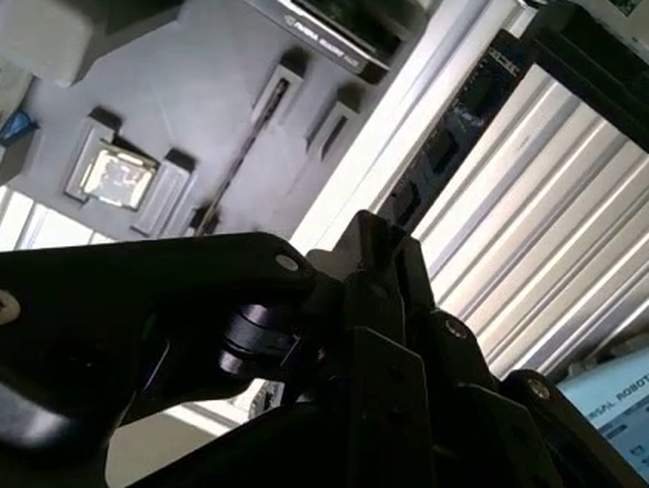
Can you tell how far pixel (317, 108) is from the camera?
[a] 226 millimeters
[b] 350 millimeters
[b]
Camera distance of pixel (520, 308)?
[a] 413 millimeters
[b] 237 millimeters
[c] 720 millimeters
[a]
depth of pixel (459, 188)
[a] 590 millimeters
[b] 375 millimeters
[b]
Tell me the distance from the viewpoint to pixel (196, 110).
[a] 210 millimeters
[b] 354 millimeters
[b]
From the camera, how far is pixel (574, 461)?
[a] 21 millimeters
[b] 46 millimeters
[c] 217 millimeters
[d] 100 millimeters
[d]
Estimate the camera's range to pixel (535, 171).
[a] 86 millimeters
[b] 140 millimeters
[c] 368 millimeters
[d] 227 millimeters
[c]
If I drew a straight line from pixel (288, 77) to pixel (317, 108), how long would it be?
[a] 54 millimeters
[b] 32 millimeters
[b]
